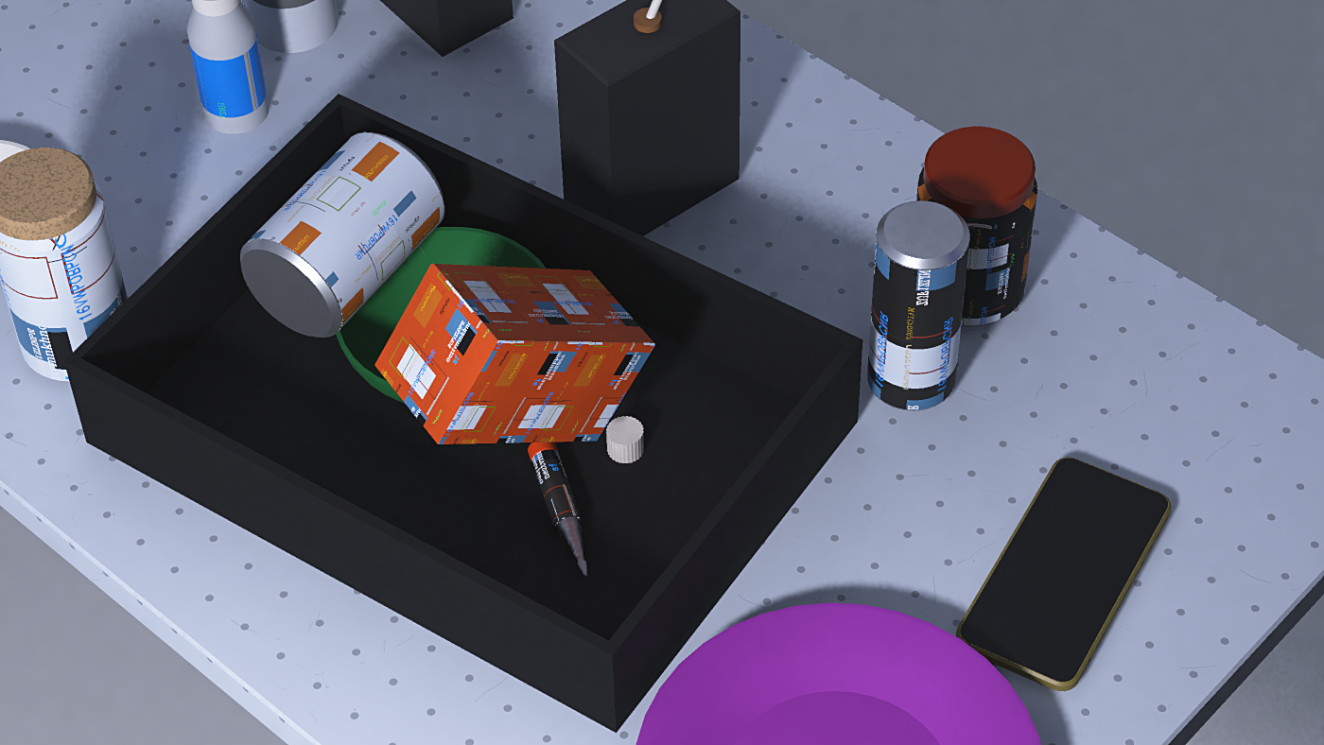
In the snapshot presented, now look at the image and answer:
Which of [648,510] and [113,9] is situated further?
[113,9]

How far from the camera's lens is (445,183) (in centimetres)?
172.7

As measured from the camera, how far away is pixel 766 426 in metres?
1.66

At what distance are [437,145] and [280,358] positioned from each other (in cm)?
16.3

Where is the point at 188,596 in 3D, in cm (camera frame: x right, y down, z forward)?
(-27.0, 12.7, 158.5)

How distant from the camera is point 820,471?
1636 mm

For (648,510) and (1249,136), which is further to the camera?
(1249,136)

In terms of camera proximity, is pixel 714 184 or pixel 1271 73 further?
pixel 1271 73

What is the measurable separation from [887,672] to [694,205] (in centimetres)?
38.0

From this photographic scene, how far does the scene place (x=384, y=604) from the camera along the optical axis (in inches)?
62.10

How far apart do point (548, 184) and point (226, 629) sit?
38.6cm

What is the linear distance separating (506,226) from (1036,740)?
47.4 centimetres

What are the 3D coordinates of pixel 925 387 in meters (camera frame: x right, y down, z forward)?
(0.156, 0.009, 1.643)

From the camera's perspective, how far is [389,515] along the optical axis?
1616 mm

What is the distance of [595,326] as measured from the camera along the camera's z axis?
60.88 inches

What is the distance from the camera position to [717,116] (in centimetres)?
173.0

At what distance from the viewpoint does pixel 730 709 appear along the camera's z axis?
152.0 cm
